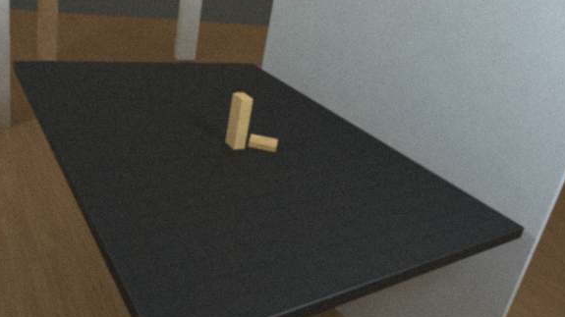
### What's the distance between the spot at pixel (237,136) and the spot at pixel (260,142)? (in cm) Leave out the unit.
7.4

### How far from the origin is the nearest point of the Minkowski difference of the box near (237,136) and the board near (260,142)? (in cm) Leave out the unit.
1.6

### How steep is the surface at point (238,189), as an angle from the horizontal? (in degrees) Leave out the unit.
0

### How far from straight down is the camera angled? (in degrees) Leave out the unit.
65

